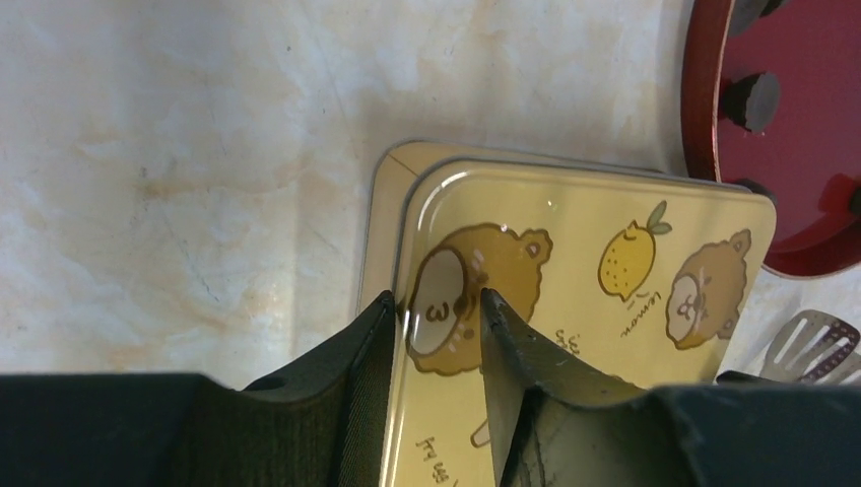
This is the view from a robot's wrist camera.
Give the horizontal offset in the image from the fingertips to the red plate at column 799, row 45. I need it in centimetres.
Right by 20.9 cm.
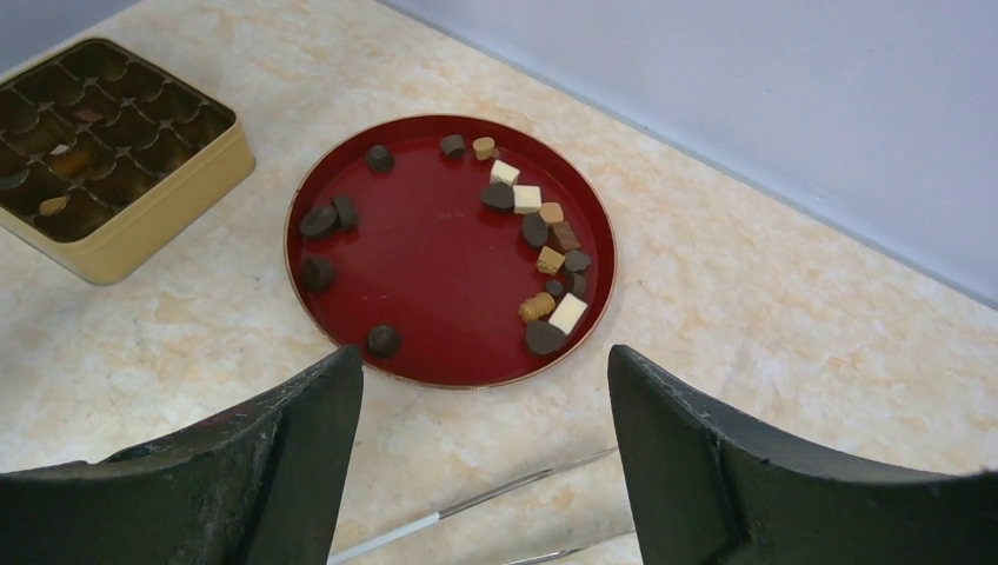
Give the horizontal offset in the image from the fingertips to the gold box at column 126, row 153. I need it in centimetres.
Left by 30.4 cm.
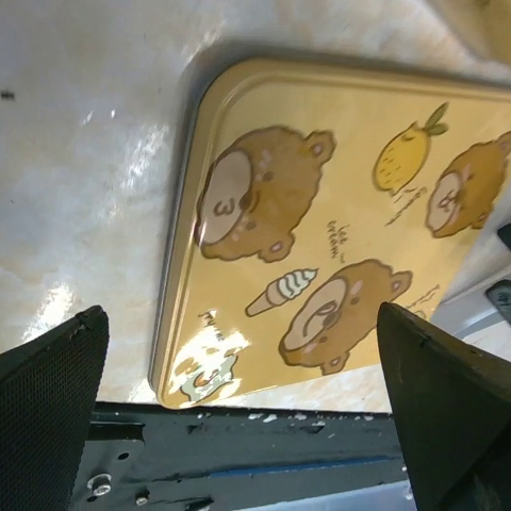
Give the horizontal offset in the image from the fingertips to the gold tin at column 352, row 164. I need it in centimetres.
Right by 4.4 cm.
